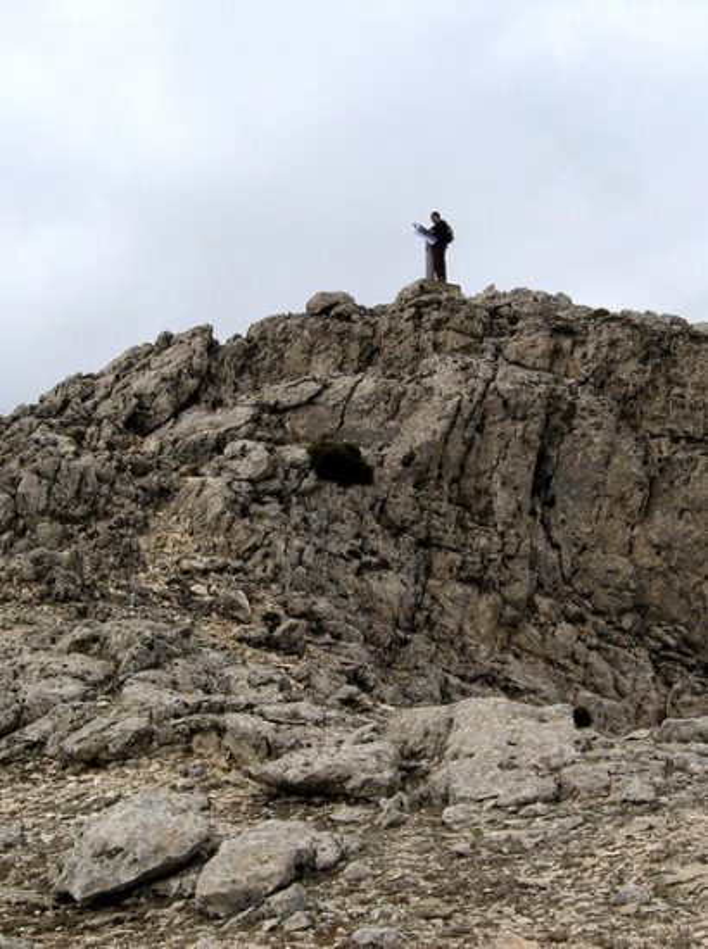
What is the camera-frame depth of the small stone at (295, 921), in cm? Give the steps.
Opposite edges: (281, 924), (311, 919)
Actual size parallel to the image plane ≈ 38.2 cm
Size in pixels = √((311 - 281)² + (924 - 919)²) = 30 px
Focal length ≈ 990 px
Depth = focal length · actual size / size in pixels = 990 · 38.2 / 30 = 1260.6 cm
